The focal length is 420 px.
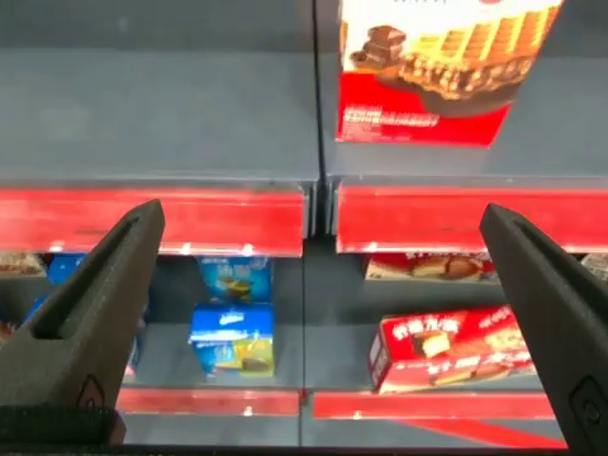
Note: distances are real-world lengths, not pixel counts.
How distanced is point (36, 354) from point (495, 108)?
0.767ft

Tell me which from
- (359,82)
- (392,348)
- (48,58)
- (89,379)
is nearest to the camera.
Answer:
(89,379)

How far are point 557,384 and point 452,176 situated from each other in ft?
0.537

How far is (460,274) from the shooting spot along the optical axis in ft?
2.098

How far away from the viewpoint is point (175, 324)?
1.991 feet

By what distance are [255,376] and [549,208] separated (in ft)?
1.426

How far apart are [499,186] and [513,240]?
14.5 cm

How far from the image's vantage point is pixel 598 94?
286 millimetres

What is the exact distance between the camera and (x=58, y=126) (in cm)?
26.5

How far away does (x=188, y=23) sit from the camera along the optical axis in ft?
1.122

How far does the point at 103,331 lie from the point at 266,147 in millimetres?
187

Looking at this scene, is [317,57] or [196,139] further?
[317,57]

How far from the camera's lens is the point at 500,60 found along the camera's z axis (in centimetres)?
20.2

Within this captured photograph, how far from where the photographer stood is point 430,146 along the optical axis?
25.0cm

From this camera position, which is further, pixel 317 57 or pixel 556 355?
pixel 317 57

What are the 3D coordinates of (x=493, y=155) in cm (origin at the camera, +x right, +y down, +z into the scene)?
(11.3, -4.3, 24.7)

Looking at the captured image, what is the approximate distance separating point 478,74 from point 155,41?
0.811 ft

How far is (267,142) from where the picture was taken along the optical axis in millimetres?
256

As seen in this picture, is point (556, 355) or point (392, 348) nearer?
point (556, 355)

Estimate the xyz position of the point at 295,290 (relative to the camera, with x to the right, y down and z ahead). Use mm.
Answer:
(-13, 98, 643)

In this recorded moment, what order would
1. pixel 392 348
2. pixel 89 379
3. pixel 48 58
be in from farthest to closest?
pixel 392 348 → pixel 48 58 → pixel 89 379

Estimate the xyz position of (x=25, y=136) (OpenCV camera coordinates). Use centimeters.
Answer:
(-17.8, -5.9, 25.9)

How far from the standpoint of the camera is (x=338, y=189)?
23.5 cm
